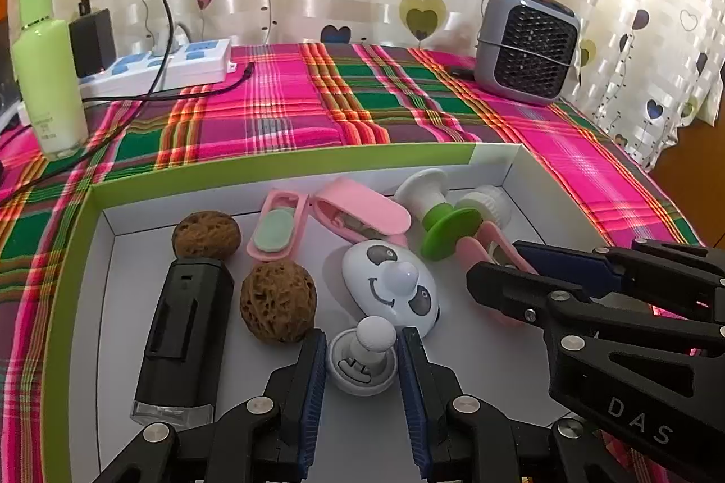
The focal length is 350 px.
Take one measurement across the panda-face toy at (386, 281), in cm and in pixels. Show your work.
True size ≈ 4.2 cm
Endpoints: (341, 263), (439, 303)
Apparent size = √((439 − 341)² + (303 − 263)²) = 106 px
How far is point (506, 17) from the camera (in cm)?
26.9
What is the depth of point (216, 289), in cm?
12.0
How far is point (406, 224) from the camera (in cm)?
14.6
